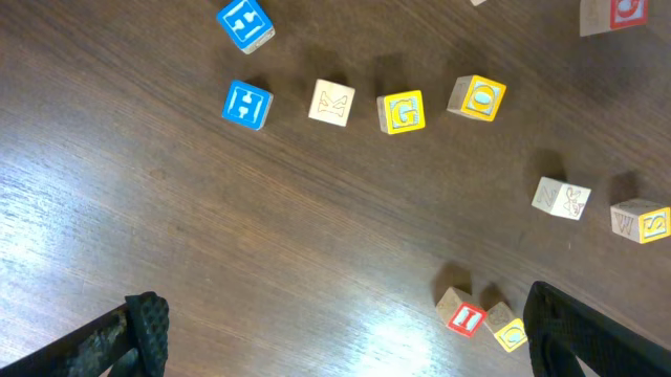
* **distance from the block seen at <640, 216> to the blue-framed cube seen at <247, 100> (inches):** 14.4
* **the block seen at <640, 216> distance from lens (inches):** 12.3
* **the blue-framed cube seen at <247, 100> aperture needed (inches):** 1.2
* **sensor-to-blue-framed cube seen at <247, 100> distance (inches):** 10.2
